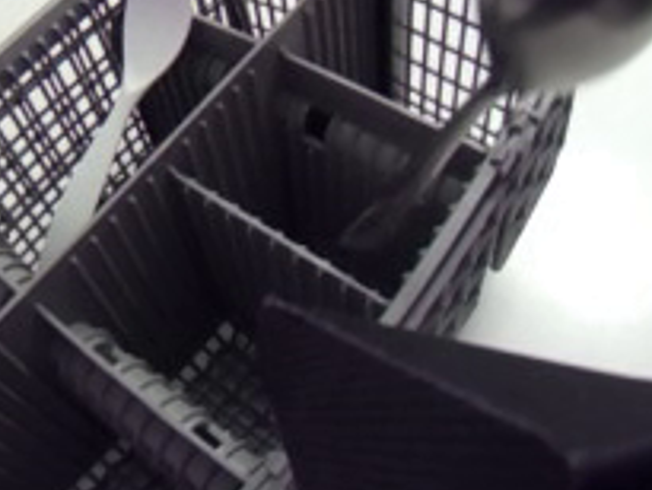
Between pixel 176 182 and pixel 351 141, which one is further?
pixel 351 141

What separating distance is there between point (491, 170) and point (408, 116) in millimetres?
32

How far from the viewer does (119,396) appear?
6.71 inches

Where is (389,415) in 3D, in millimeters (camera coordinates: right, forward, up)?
(7, 74, -18)

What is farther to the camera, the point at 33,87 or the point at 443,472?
the point at 33,87

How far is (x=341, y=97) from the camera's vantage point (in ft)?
0.663

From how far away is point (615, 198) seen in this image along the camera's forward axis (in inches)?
11.93

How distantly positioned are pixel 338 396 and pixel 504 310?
209mm

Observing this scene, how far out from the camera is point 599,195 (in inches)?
12.00

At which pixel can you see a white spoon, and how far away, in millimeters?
(144,65), 210 millimeters

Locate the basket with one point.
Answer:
[160,256]

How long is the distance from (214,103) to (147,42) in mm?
42

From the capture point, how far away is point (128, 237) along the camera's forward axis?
0.182m

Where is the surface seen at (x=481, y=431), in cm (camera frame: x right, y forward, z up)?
(1.4, 5.8, -1.5)

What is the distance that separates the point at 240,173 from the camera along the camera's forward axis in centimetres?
21.2

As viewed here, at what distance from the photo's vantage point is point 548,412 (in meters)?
0.057

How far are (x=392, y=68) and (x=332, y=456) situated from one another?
17.4cm

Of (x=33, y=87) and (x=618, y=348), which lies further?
(x=618, y=348)

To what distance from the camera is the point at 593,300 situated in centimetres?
28.1
